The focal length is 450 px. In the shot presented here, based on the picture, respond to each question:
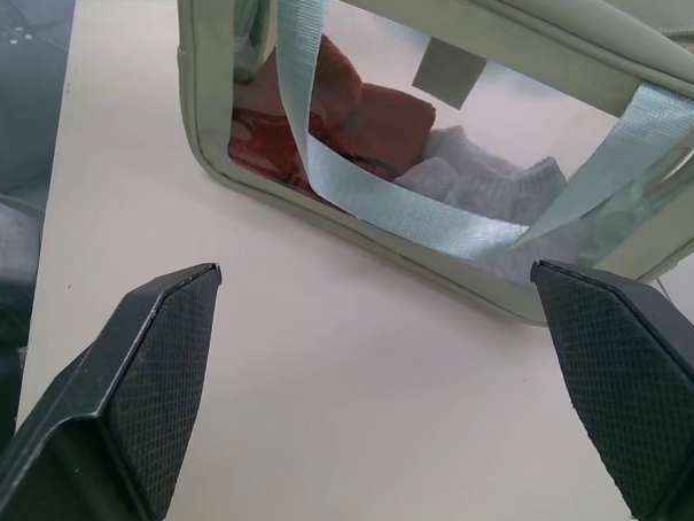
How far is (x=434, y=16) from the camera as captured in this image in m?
0.157

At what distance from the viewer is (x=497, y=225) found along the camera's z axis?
0.719 feet

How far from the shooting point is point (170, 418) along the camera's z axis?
70 mm

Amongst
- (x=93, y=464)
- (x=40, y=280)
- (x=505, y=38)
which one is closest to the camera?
(x=93, y=464)

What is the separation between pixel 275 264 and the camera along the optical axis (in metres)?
0.258

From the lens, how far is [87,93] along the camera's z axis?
0.296 m

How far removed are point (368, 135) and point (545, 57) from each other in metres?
0.114

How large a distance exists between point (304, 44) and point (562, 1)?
3.56 inches

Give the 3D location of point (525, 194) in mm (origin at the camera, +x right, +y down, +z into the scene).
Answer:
(101, -37, 256)

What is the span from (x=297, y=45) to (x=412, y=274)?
15.1 cm

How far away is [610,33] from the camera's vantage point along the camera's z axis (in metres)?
0.146

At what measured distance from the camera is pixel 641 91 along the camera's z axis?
0.511 ft

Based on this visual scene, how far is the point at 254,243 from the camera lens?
26.2 cm

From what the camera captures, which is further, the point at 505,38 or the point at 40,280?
the point at 40,280

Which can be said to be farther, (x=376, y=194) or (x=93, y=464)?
(x=376, y=194)

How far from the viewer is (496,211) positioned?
0.817 ft

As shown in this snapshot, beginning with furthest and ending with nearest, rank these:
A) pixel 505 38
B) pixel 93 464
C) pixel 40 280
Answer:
pixel 40 280 → pixel 505 38 → pixel 93 464

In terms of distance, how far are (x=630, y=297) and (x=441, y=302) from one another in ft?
0.652

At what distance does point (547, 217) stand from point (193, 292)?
0.165 meters

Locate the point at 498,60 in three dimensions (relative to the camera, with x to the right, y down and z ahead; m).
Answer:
(0.054, -0.072, 0.162)

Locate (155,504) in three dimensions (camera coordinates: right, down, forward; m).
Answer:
(-0.028, 0.035, 0.065)

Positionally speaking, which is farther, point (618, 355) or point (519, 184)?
point (519, 184)
